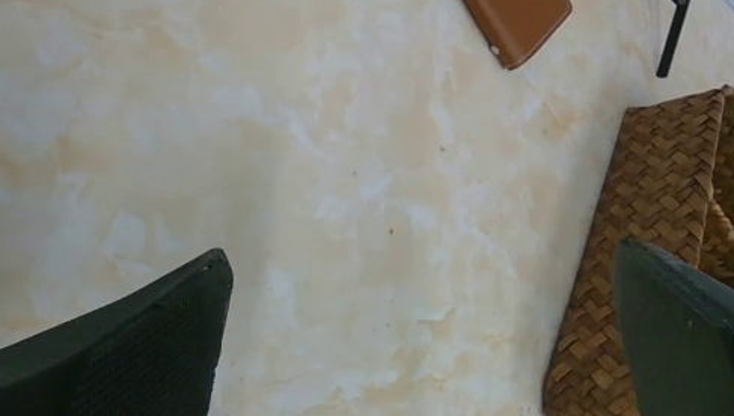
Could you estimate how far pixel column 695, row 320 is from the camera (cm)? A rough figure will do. approx. 10 cm
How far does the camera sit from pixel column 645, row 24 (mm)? approx. 536 mm
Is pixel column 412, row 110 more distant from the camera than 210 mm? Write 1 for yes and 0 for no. 1
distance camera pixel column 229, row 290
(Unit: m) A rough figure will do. approx. 0.14 m
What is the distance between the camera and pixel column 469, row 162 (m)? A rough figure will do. approx. 0.36 m
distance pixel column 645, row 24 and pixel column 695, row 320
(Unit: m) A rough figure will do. approx. 0.50 m
